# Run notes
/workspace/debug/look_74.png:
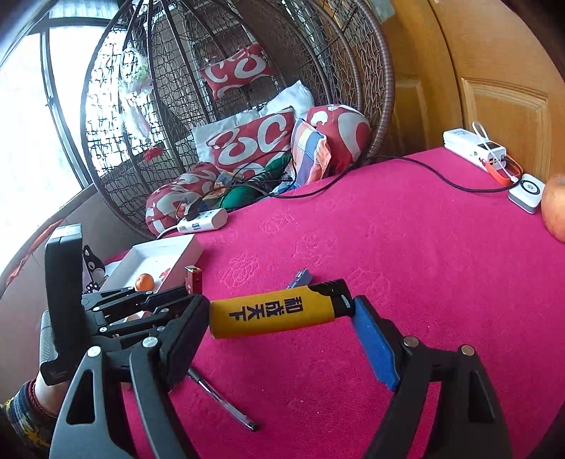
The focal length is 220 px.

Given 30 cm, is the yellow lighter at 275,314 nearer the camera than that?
yes
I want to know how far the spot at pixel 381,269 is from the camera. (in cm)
22.1
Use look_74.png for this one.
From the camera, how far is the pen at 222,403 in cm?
16.0
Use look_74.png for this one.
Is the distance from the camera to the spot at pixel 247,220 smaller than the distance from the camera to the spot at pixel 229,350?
no
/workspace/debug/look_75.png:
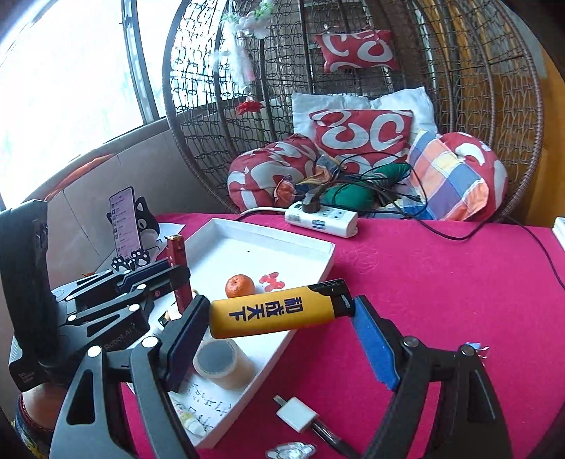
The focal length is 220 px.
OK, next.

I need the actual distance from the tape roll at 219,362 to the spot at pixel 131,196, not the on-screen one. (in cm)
40.1
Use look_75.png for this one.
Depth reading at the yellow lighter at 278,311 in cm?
11.0
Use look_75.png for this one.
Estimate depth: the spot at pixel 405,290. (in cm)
24.9
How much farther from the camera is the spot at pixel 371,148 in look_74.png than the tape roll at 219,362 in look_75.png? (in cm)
22.8
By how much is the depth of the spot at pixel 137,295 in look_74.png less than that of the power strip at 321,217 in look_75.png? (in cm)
18.5
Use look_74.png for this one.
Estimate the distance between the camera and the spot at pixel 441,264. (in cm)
18.6
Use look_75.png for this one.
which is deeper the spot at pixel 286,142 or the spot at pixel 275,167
spot at pixel 286,142
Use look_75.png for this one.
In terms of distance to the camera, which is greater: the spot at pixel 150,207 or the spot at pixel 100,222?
spot at pixel 150,207
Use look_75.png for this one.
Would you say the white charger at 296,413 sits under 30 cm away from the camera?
yes
